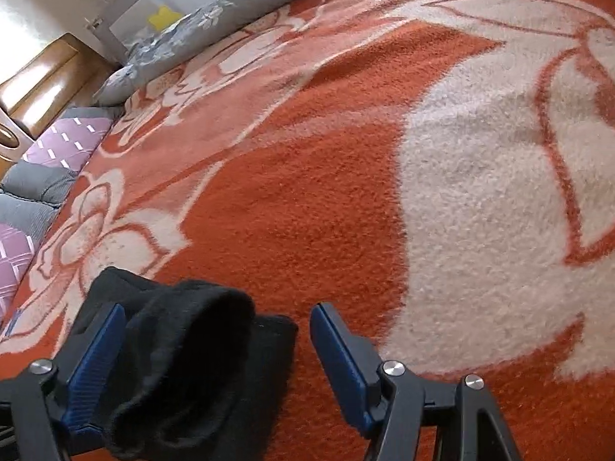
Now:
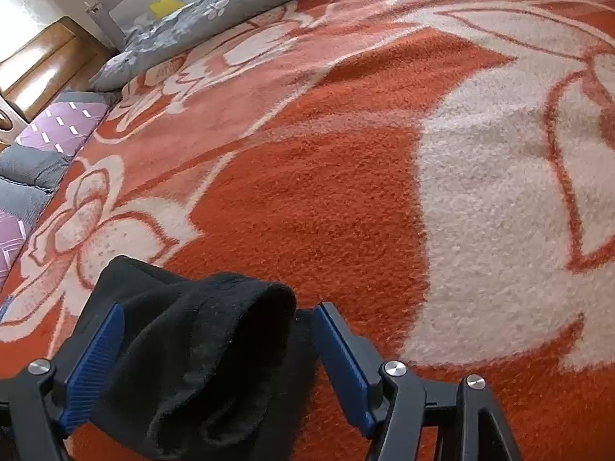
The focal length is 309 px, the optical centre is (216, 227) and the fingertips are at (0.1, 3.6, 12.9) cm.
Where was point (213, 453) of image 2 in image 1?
[175, 456]
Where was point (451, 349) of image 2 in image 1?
[430, 357]
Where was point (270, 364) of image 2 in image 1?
[228, 371]
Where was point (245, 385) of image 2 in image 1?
[205, 390]
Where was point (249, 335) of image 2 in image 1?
[206, 341]
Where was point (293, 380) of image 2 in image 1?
[256, 387]
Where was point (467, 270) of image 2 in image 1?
[449, 270]
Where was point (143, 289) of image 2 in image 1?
[124, 296]
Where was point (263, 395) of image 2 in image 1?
[223, 401]
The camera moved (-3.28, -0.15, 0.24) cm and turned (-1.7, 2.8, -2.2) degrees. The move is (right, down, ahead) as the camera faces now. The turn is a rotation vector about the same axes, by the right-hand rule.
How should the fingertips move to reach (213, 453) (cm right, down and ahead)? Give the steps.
Same point in image 1: (175, 456)
Lens distortion: too large to triangulate
Depth by eye ~ 16.0 cm
Right of the camera ~ -0.2 cm
Down from the camera ~ 14.5 cm
From the fingertips = (right, down, depth) - fingertips = (-0.2, 14.5, 16.0) - (0.1, 3.6, 12.9) = (-0.3, 10.9, 3.1) cm
Between the fingers? no
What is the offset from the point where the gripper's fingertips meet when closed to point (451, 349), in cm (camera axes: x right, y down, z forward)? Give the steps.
Same point in image 1: (430, 357)
Lens distortion: too large to triangulate
Depth by eye ~ 13.7 cm
Right of the camera ~ 14.3 cm
Down from the camera ~ 7.5 cm
From the fingertips = (right, down, depth) - fingertips = (14.3, 7.5, 13.7) - (0.1, 3.6, 12.9) = (14.2, 3.9, 0.8) cm
Between the fingers? no
